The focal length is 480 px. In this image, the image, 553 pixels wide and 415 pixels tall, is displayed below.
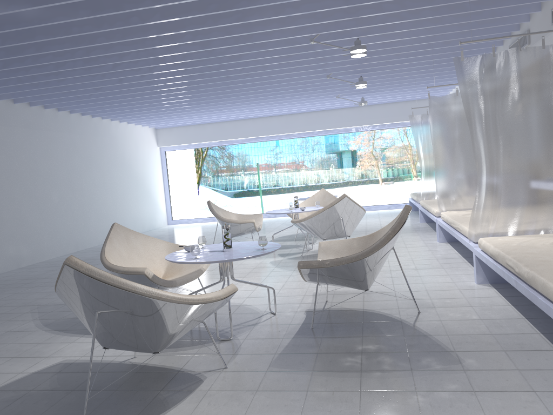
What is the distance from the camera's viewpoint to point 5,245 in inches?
270

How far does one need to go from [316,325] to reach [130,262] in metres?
1.63

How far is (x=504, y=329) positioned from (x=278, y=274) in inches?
99.6

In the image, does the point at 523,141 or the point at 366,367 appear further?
the point at 523,141

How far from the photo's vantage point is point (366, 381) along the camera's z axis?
233 centimetres

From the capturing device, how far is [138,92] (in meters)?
7.22

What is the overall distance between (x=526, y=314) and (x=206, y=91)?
19.6 ft

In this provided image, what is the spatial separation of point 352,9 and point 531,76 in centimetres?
171

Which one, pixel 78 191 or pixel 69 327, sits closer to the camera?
pixel 69 327

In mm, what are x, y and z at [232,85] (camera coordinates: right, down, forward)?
(-670, -1863, 7295)

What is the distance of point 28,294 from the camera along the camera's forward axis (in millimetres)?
5104

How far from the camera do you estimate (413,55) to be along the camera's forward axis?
21.1 feet

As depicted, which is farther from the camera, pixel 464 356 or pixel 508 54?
pixel 508 54

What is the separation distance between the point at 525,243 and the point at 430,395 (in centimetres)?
170

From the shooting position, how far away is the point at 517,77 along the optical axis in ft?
12.4

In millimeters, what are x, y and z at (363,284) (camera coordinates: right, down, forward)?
(574, 510, 3172)

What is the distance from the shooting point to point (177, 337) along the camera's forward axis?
2.39 m

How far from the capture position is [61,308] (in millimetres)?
4371

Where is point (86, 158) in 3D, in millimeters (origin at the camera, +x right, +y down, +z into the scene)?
(-3570, -929, 9008)

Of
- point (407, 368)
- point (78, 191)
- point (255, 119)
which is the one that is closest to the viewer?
point (407, 368)

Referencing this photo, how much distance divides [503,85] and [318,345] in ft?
8.43

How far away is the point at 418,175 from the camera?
12672 mm

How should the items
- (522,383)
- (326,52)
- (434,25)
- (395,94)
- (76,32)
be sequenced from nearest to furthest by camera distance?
(522,383) < (76,32) < (434,25) < (326,52) < (395,94)
